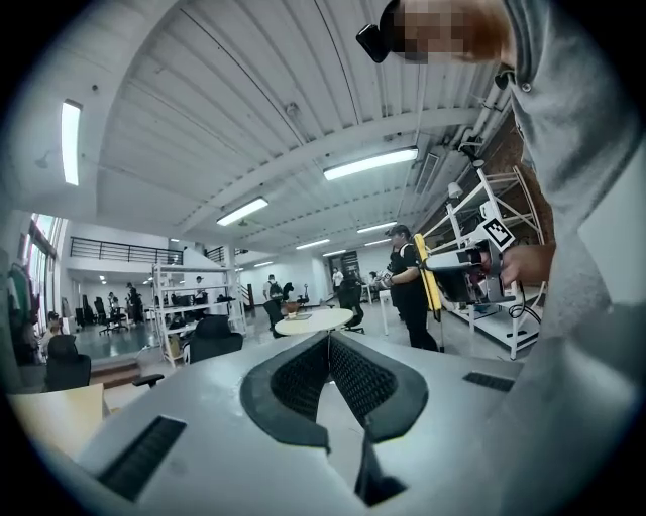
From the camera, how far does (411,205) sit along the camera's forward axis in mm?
4027

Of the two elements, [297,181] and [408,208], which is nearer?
[297,181]

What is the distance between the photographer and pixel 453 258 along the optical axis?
0.200 m

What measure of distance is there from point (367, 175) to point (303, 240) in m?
3.173

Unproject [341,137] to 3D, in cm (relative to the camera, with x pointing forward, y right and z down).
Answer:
(155.1, 15.9, -146.1)

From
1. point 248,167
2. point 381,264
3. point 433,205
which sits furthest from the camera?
point 381,264

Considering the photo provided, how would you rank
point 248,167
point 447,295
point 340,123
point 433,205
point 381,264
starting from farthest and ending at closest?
point 381,264 > point 433,205 > point 248,167 > point 340,123 > point 447,295

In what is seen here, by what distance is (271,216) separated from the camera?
3462 millimetres

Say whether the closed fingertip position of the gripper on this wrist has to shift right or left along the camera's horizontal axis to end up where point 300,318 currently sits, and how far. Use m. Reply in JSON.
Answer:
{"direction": "left", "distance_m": 0.389}

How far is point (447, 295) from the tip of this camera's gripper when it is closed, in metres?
0.253

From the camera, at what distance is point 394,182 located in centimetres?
284.5

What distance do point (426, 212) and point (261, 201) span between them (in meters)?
4.870

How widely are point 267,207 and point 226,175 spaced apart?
1.191 m

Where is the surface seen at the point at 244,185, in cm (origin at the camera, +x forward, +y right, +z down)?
(203.1, -125.9, -111.9)

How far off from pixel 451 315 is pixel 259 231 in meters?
5.172

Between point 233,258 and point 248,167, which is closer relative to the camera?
point 248,167

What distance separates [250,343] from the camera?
314.0cm

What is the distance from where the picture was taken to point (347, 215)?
413.2 centimetres

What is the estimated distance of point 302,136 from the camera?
1544mm

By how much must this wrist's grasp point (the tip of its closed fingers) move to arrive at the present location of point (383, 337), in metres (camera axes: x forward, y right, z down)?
(2.475, 1.000, 1.377)

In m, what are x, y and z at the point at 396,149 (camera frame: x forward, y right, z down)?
(1.521, 0.807, -1.317)

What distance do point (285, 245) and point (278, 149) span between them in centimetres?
366.5

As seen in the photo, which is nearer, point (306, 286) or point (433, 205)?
point (433, 205)

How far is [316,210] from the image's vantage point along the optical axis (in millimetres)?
3589

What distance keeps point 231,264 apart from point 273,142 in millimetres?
3550

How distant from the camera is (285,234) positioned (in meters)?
4.669

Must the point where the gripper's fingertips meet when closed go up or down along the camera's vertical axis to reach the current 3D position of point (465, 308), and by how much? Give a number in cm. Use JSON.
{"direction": "down", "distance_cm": 86.6}
